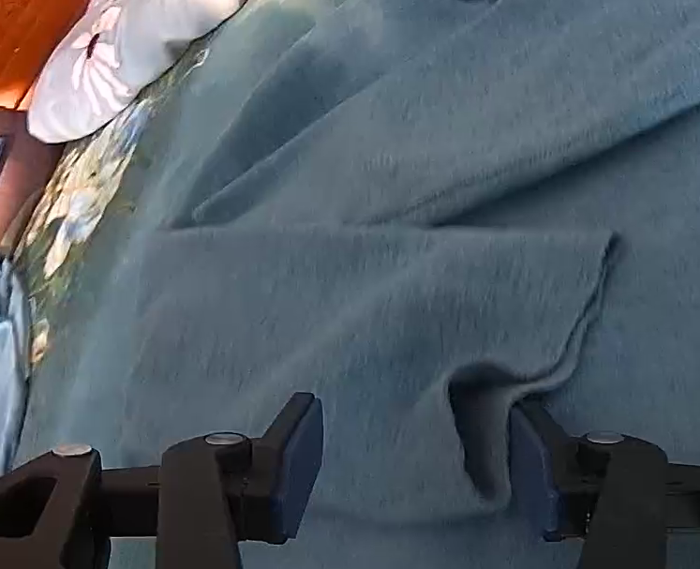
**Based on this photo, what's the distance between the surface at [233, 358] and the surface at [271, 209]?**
3.4 in

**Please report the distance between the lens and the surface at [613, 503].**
3.0 in

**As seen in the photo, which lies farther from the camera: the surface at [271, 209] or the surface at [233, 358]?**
the surface at [271, 209]

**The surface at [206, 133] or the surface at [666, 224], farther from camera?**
the surface at [206, 133]

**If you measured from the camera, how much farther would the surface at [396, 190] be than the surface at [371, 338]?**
2.2 in

